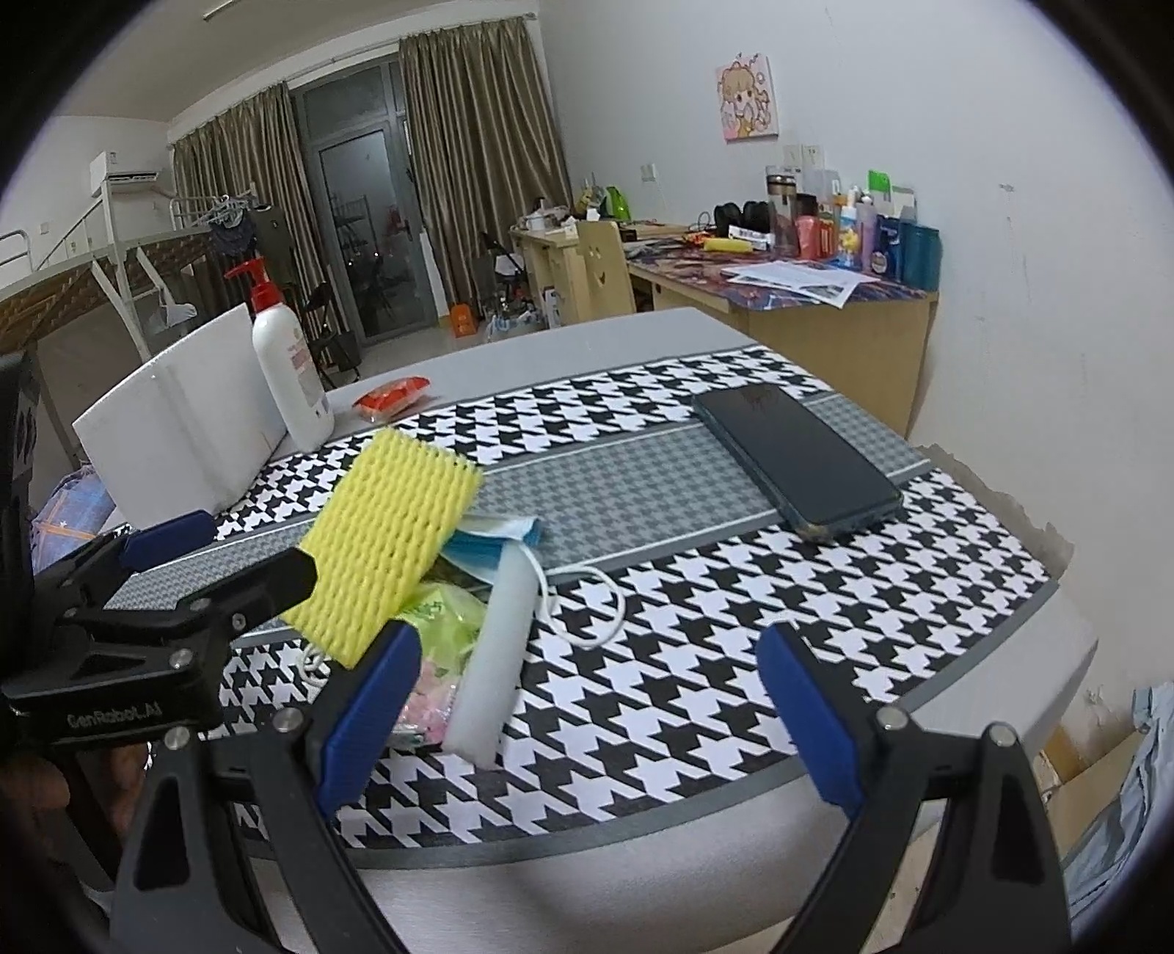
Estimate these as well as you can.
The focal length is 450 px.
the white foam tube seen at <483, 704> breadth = 20mm
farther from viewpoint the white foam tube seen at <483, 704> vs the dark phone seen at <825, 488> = the dark phone
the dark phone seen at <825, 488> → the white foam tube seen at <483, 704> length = 206mm
